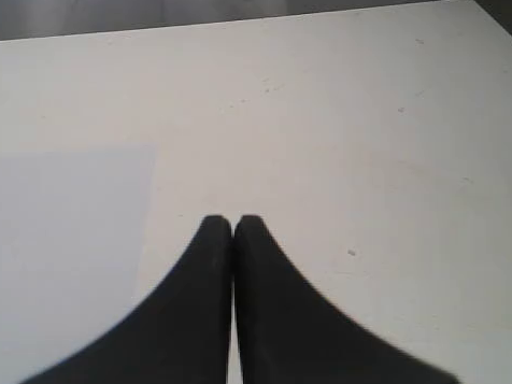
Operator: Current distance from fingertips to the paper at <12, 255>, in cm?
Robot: Around 29.3 cm, I'd say.
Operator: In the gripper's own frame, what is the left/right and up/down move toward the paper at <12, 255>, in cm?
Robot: It's 14.6 cm to the left and 13.2 cm down in the gripper's frame.
